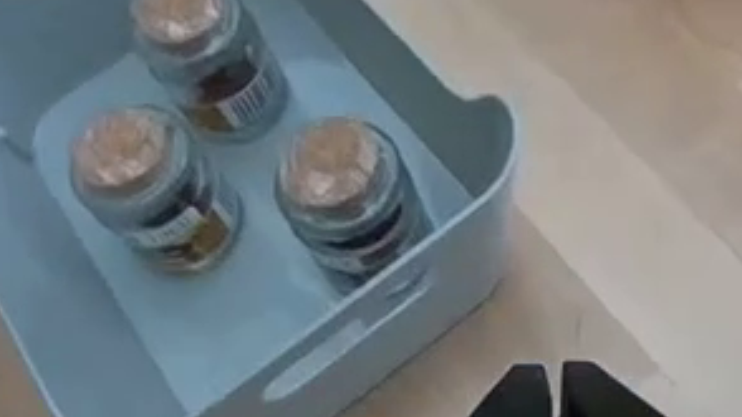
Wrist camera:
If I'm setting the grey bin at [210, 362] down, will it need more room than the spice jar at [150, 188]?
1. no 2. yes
2. yes
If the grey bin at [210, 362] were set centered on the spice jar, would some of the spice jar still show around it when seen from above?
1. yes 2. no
2. no
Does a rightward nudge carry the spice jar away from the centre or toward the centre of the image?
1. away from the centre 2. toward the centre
2. toward the centre
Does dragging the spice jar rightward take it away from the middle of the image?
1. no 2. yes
1. no
